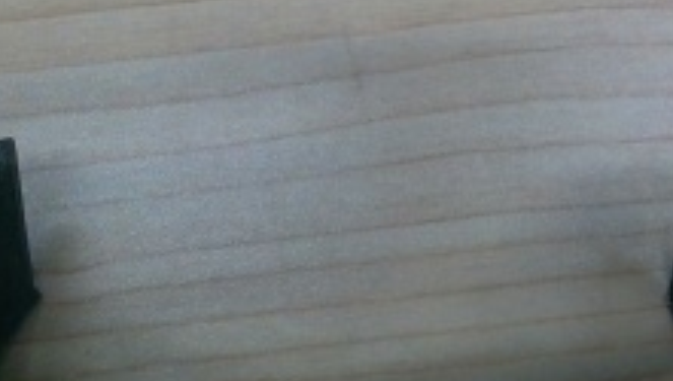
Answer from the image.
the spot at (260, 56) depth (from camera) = 4.4 inches
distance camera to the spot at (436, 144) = 4.2 inches
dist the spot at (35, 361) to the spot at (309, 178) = 1.9 inches
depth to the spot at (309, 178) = 4.1 inches
